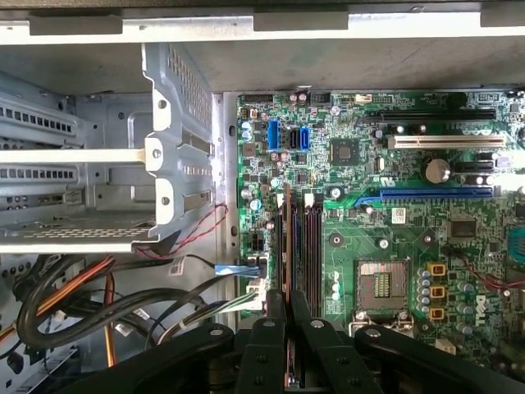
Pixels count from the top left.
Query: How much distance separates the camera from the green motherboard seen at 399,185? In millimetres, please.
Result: 264 mm.
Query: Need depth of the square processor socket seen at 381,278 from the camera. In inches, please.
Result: 10.6 in.
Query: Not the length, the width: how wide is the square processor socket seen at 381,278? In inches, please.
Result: 1.6 in.
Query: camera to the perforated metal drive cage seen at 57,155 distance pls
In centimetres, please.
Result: 12.7 cm.
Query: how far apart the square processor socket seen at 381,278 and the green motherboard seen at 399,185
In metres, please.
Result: 0.079 m.
